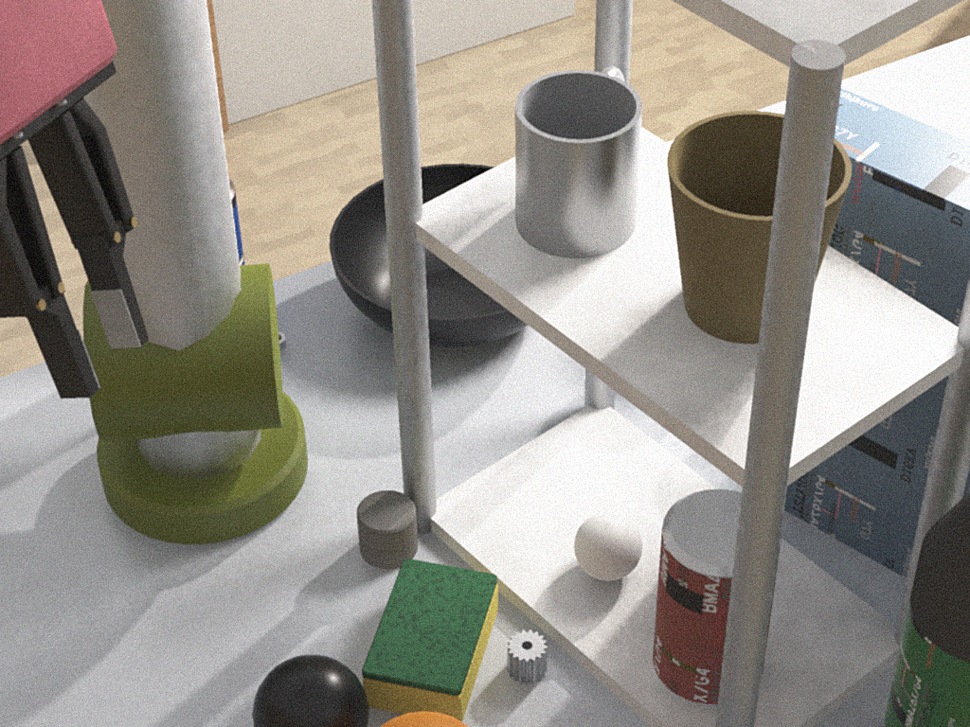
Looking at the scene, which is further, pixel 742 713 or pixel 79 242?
pixel 742 713

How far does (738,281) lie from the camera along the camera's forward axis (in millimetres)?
935

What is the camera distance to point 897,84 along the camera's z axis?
159.1cm

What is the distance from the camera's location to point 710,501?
1.054 m

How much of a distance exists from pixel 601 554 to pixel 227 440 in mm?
252

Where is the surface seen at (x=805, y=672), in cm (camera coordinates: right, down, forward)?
(19.1, 18.4, 111.6)

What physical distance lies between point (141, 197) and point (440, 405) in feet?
1.030

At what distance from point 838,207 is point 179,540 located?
0.508 metres

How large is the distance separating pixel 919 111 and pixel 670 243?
1.994ft

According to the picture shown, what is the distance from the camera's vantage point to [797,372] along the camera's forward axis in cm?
83.6

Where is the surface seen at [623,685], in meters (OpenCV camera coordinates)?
(0.082, 0.191, 1.111)

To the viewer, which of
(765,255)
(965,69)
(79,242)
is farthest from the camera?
(965,69)

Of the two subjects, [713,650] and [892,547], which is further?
[892,547]

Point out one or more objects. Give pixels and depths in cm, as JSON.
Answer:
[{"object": "cylinder", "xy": [386, 529], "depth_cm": 117.4}, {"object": "ball", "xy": [608, 545], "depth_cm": 114.3}]

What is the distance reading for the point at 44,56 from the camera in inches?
29.66

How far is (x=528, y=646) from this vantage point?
112.7 cm

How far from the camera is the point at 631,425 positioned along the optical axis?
127.3 cm

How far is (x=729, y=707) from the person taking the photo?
1.000 meters
